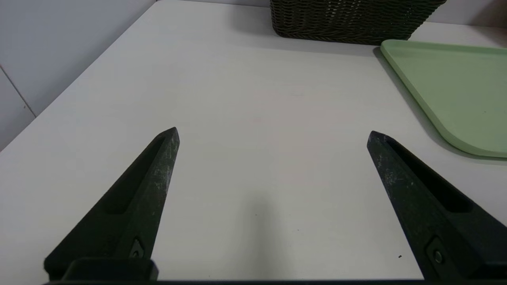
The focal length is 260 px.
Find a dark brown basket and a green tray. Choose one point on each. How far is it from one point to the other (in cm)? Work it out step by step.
Dark brown basket: at (365, 22), depth ~ 40.9 cm
Green tray: at (453, 75), depth ~ 37.6 cm
Offset across the image ~ 15.1 cm
Depth offset = 40.9 - 37.6 = 3.3 cm
Distance = sqrt(offset across the image**2 + depth offset**2) = sqrt(15.1**2 + 3.3**2) = 15.5 cm
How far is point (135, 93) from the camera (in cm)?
30.0
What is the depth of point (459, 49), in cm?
44.0
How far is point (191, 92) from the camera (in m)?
0.308
